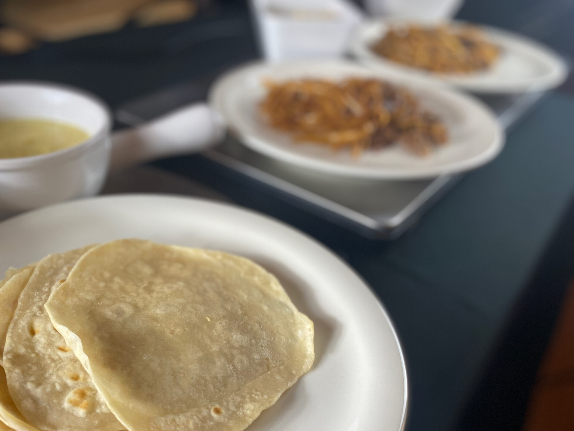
The distance of the flatbread @ (181, 338) from the white cup @ (40, 171) is about 5.6in.
The length of the white ceramic plate @ (374, 165) is about 10.0in.
The camera is separated from the white ceramic plate @ (374, 165) by 21.0in.
